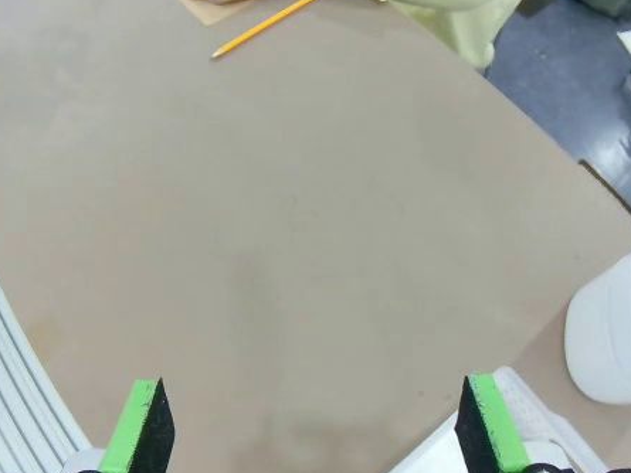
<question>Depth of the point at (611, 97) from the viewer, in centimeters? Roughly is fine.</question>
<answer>169 cm</answer>
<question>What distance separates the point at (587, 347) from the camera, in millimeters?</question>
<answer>417 mm</answer>
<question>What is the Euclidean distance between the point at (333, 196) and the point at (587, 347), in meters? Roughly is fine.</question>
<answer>0.29 m</answer>
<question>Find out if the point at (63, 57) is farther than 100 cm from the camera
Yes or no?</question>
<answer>no</answer>
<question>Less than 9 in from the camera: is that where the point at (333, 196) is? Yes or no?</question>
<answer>no</answer>
